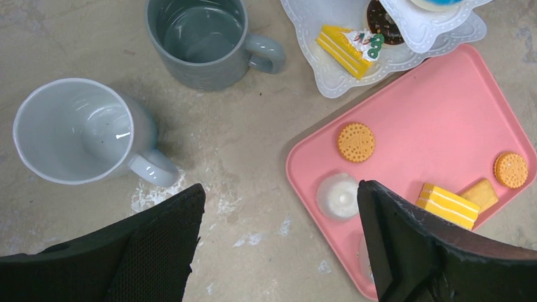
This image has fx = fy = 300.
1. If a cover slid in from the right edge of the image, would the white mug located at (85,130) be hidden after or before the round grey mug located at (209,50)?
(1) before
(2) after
2
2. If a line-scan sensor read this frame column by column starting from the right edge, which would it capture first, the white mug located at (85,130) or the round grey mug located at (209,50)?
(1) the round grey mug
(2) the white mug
1
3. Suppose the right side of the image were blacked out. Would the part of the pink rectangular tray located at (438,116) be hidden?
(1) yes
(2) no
1
